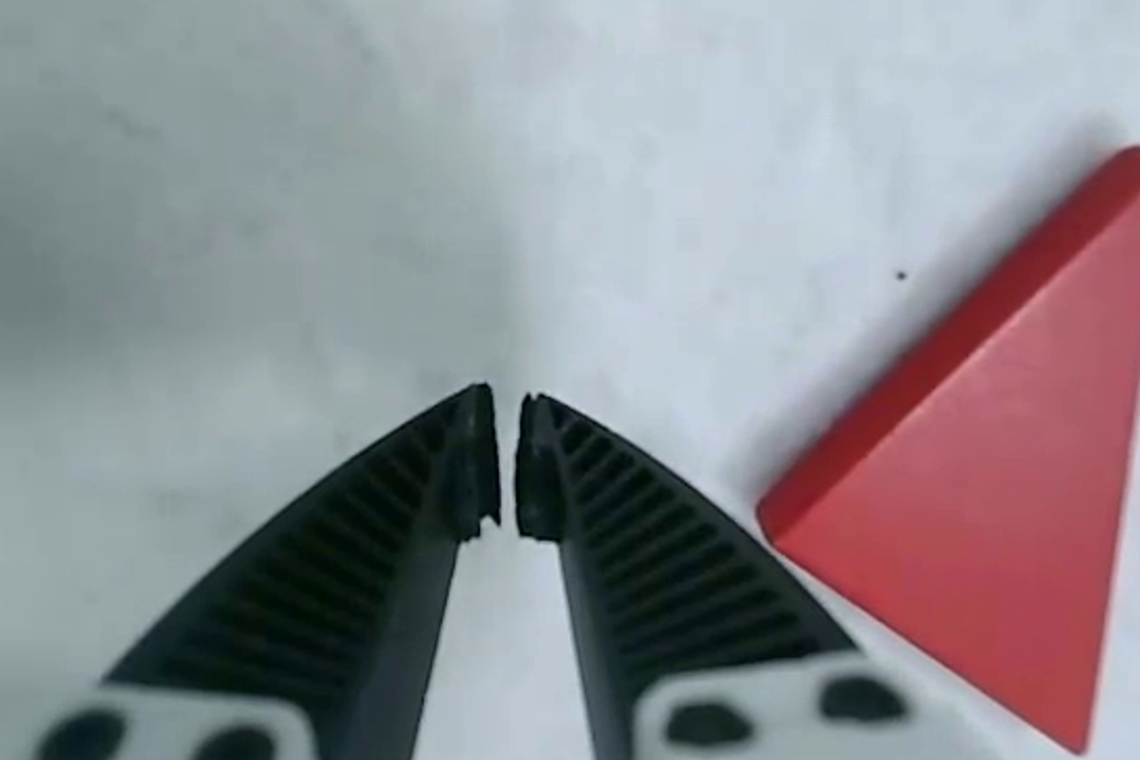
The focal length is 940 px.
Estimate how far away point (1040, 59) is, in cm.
10.7
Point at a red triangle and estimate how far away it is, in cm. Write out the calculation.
Location: (1005, 518)
Edge pixels: (844, 410), (1131, 453)
Size in pixels = sqrt((1131 - 844)^2 + (453 - 410)^2) = 290 px
Physical size: about 3.6 cm
Distance from the camera = focal length * physical size / size in pixels = 940 * 3.6 / 290 = 11.7 cm
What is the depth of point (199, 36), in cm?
10.9
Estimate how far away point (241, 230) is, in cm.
11.8
